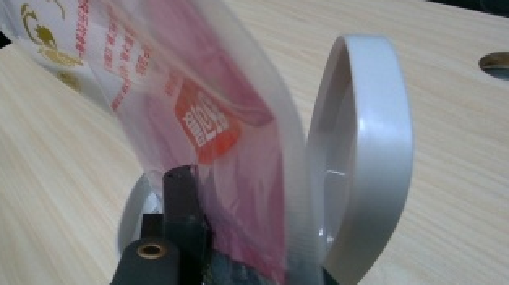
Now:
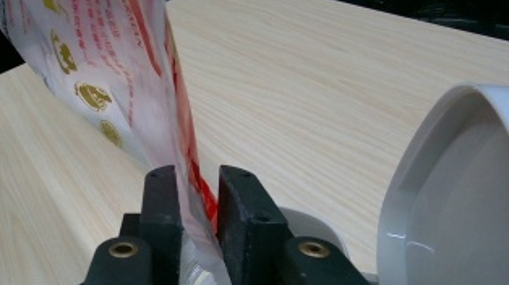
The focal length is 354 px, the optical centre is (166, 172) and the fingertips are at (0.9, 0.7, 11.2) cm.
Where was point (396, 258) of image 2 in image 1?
[317, 187]
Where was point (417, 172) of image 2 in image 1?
[327, 116]
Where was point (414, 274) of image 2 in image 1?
[329, 197]
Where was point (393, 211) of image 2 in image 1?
[315, 149]
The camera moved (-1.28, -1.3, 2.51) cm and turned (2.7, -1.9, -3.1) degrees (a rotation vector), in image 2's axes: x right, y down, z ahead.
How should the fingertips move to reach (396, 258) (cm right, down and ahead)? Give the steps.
Same point in image 1: (317, 187)
Lens distortion: small
Corrected for the turn = (317, 187) rotated by (-2.7, 1.9, 3.1) degrees = (330, 213)
Disparity in x = 330 − 396 = -66 px
Pixels from centre = 330 − 166 = 164 px
Depth = (focal length × move right − pixels from centre × move ahead) ÷ disparity = (354 × (-1.28) − 164 × 2.51) ÷ (-66) = (-453.12 − 411.64) ÷ (-66) = -864.76 ÷ (-66) = 13.1 cm
Right of the camera = (x − centre x) × depth ÷ focal length = (396 − 166) × 13.1 ÷ 354 = 8.5 cm
Down from the camera = (y − centre y) × depth ÷ focal length = (258 − 172) × 13.1 ÷ 354 = 3.2 cm
Offset = (right, down, depth) − fingertips = (8.5, 3.2, 13.1) − (0.9, 0.7, 11.2) = (7.6, 2.5, 1.9) cm
Between the fingers? no
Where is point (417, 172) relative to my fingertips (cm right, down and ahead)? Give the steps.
Same point in image 1: (327, 116)
Lens distortion: small
Corrected for the turn = (327, 116) rotated by (-2.7, 1.9, 3.1) degrees = (343, 141)
Disparity in x = 343 − 417 = -74 px
Pixels from centre = 343 − 166 = 177 px
Depth = (focal length × move right − pixels from centre × move ahead) ÷ disparity = (354 × (-1.28) − 177 × 2.51) ÷ (-74) = (-453.12 − 444.27) ÷ (-74) = -897.39 ÷ (-74) = 12.1 cm
Right of the camera = (x − centre x) × depth ÷ focal length = (417 − 166) × 12.1 ÷ 354 = 8.6 cm
Down from the camera = (y − centre y) × depth ÷ focal length = (172 − 172) × 12.1 ÷ 354 = 0.0 cm
Offset = (right, down, depth) − fingertips = (8.6, 0.0, 12.1) − (0.9, 0.7, 11.2) = (7.7, -0.7, 0.9) cm
Between the fingers? no
